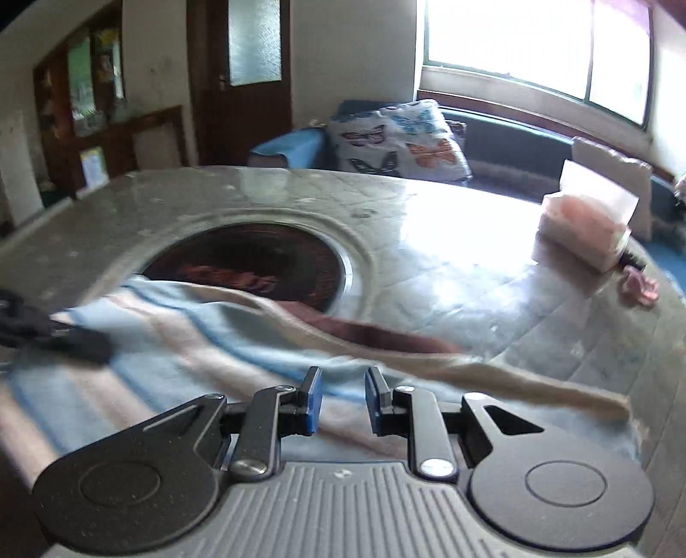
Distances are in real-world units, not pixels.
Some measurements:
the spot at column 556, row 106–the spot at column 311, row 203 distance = 245.5 centimeters
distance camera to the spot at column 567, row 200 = 32.8 centimeters
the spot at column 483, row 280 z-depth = 28.3 centimeters
